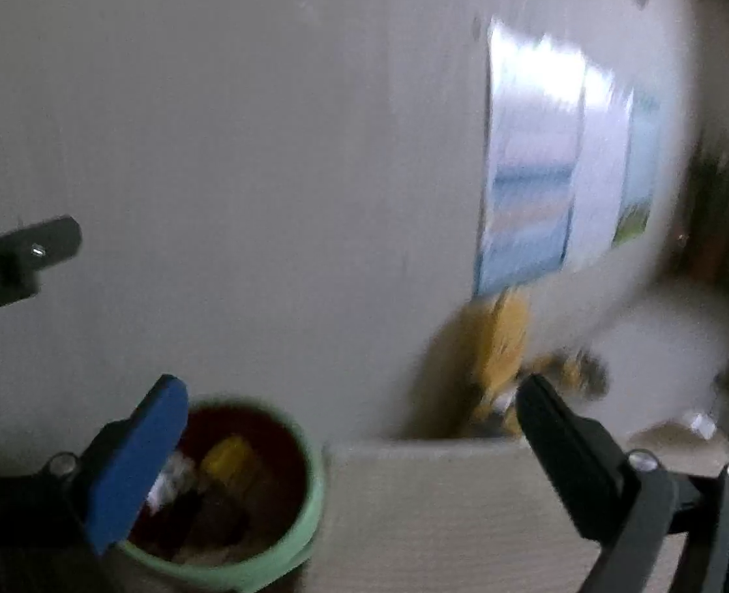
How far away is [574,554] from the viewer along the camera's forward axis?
28.3cm

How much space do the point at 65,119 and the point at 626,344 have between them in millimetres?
1773

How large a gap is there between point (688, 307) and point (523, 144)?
5.235 ft

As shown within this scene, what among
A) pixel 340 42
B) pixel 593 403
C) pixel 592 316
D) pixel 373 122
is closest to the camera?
pixel 340 42

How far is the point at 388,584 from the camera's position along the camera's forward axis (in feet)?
0.914

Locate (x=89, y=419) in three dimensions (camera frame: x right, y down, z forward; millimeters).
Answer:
(-426, 203, 499)

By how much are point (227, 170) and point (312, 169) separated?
0.124 metres

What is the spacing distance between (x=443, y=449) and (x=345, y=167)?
1.355 ft

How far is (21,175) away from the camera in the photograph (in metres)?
0.336

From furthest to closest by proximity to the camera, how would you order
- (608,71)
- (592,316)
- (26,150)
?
(592,316)
(608,71)
(26,150)

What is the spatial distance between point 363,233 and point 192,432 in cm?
39.7

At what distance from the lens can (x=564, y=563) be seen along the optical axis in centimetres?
27.7

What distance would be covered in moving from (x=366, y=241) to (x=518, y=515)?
46.7 centimetres

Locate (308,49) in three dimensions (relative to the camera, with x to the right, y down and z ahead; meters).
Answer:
(-0.076, -0.336, 0.470)

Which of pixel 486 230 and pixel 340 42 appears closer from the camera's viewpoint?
pixel 340 42

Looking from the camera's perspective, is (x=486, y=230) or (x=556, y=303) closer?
(x=486, y=230)

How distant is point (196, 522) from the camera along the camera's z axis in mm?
393

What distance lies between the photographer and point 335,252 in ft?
2.058

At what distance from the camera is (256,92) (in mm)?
461

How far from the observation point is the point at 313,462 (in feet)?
1.210

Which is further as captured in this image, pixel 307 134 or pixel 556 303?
pixel 556 303

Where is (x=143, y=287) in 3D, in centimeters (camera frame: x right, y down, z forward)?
(-29.8, -0.8, 48.3)

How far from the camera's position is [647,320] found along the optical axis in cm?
149.4
